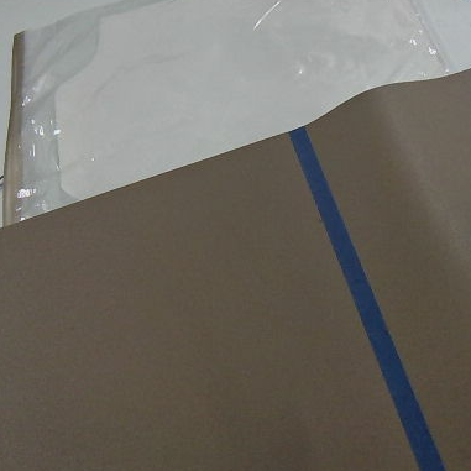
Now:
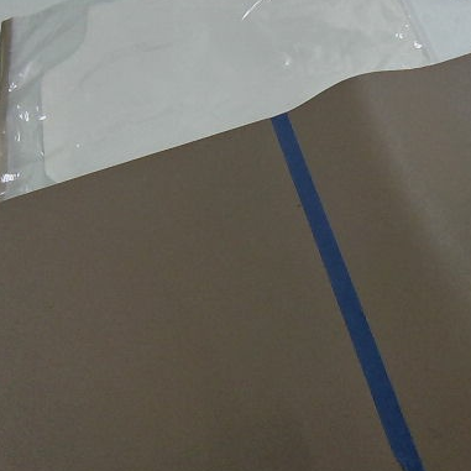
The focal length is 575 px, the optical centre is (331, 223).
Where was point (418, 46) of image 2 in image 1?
[433, 52]
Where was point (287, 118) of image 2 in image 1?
[305, 131]
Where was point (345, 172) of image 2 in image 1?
[365, 186]
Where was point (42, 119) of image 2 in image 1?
[57, 133]
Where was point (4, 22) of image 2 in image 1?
[16, 36]
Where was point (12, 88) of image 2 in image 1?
[26, 102]
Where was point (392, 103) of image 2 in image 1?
[411, 115]
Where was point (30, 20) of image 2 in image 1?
[42, 33]
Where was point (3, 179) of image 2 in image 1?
[19, 195]
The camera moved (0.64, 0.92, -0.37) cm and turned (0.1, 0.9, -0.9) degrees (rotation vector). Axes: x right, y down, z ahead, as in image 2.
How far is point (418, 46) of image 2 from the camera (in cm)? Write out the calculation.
Same point in image 1: (433, 52)
Lens distortion: small
With the camera's turn undone = (433, 52) rotated by (-0.1, -0.9, 0.9) degrees = (426, 55)
Shift in y = 55 - 46 = 9 px, too small to triangulate
Depth by eye: about 50.2 cm
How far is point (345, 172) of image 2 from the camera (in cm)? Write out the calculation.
Same point in image 1: (365, 186)
Lens distortion: small
With the camera's turn undone = (365, 186) rotated by (-0.1, -0.9, 0.9) degrees = (357, 188)
Shift in y = 188 - 172 = 16 px
Pixels from centre = 188 - 223 = -35 px
Depth = (focal length * move down - pixels from centre * move ahead) / shift = (575 * 0.92 - (-35) * (-0.37)) / 16 = (529 - 12.95) / 16 = 516.05 / 16 = 32.3 cm
